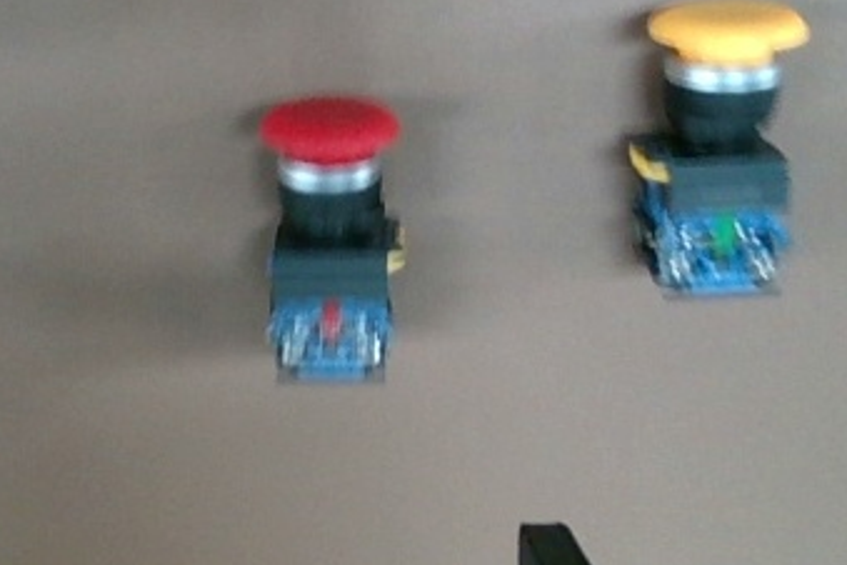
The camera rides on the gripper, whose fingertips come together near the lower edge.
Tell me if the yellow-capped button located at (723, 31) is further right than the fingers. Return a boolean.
True
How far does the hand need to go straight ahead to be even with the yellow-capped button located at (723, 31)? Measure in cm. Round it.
9 centimeters from the fingertips.
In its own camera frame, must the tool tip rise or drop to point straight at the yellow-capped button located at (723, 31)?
Move the hand up.
